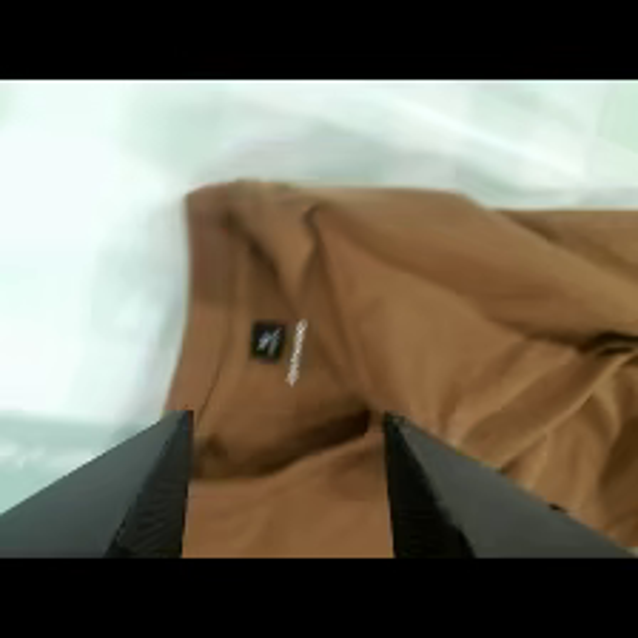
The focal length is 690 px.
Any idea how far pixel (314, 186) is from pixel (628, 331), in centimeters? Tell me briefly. Just about 18.3 centimeters.
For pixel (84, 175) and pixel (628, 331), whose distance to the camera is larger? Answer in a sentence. Pixel (628, 331) lies farther out.
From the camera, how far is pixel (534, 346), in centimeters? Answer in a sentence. That's 35.3 centimeters.
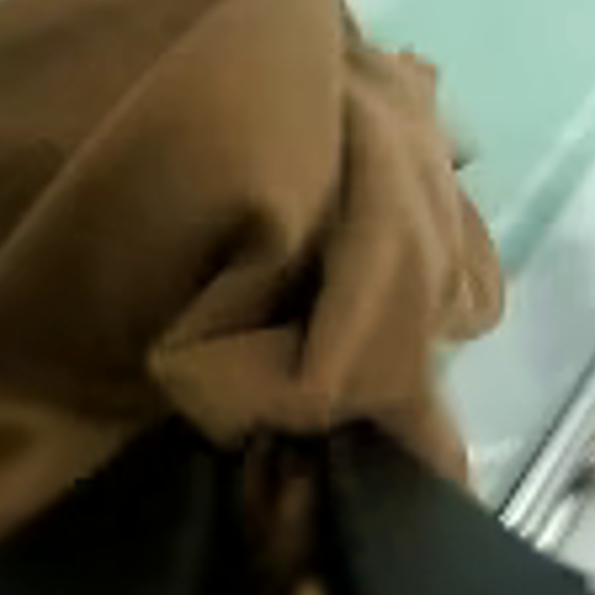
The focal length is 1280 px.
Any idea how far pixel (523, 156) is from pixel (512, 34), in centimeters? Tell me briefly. Just about 5.2 centimeters.
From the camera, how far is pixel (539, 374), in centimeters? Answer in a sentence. That's 50.9 centimeters.
